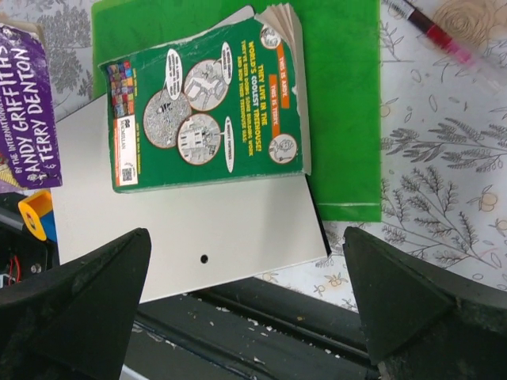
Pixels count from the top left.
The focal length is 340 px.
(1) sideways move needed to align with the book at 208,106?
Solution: left: 1.3 inches
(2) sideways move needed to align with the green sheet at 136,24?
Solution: left: 4.8 inches
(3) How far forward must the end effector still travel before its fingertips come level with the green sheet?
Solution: 11.9 inches
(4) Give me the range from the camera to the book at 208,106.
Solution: 11.7 inches
